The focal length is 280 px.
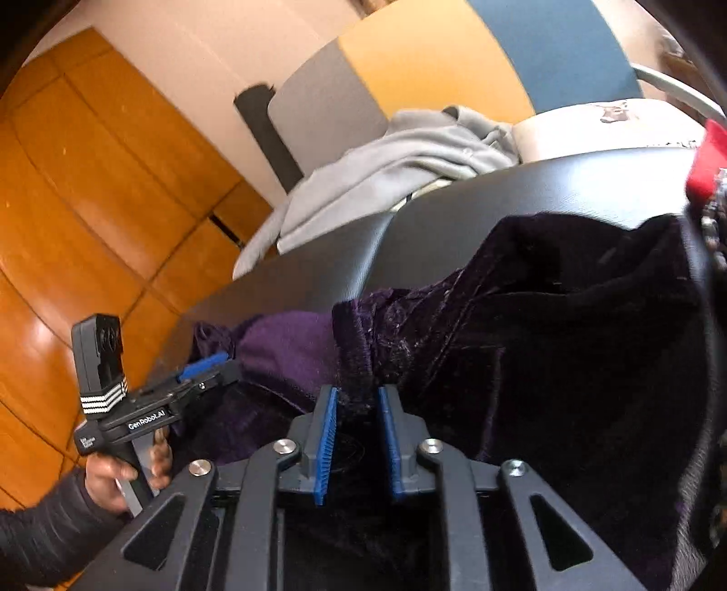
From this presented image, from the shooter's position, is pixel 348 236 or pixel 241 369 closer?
pixel 241 369

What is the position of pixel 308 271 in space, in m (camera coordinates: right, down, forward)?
(-0.066, -0.060, 0.360)

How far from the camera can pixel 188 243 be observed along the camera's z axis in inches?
40.75

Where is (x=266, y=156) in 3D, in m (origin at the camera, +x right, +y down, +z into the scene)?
(-0.376, -0.662, 0.969)

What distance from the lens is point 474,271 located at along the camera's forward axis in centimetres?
12.3

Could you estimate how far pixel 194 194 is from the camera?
3.499ft

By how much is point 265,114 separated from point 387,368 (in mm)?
1144

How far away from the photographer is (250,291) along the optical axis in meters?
0.46

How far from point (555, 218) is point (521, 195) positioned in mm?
143

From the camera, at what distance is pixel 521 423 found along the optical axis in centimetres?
10.2

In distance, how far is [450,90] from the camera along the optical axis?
0.51m

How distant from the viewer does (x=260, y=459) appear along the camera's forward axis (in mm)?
69

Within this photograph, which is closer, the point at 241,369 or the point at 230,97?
the point at 241,369

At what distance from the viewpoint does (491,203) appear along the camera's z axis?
22.9 cm

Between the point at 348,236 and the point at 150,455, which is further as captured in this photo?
the point at 348,236

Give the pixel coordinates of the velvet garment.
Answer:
(522,318)

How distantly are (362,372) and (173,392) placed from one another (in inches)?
6.09

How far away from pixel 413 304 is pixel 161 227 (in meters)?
1.24
